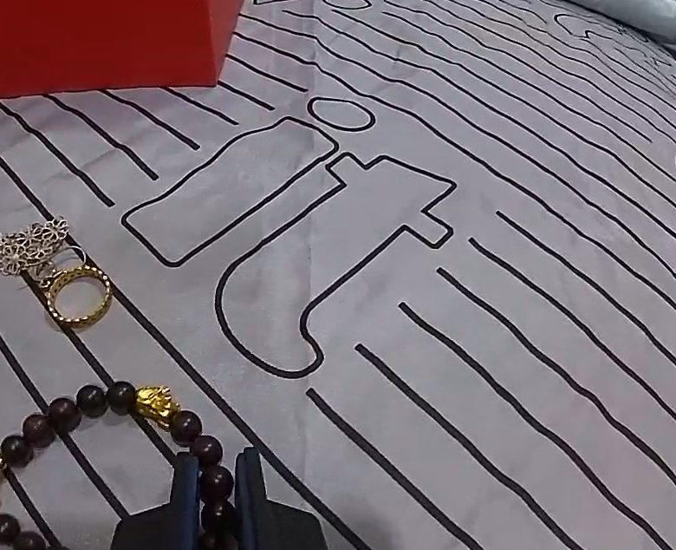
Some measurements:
(1) Which sits further from the lens, the point at column 161, row 4 or the point at column 548, row 420?
Solution: The farther one is the point at column 161, row 4.
(2) Quick one: the point at column 444, row 19 or the point at column 211, row 239, which is farther out from the camera?
Solution: The point at column 444, row 19, by depth.
(3) Where along the depth axis is the point at column 373, row 98, counting from the camera?
Solution: Around 8 inches.
(4) Estimate how far from the lens the point at column 75, row 271 is.
Solution: It's 6 inches away.
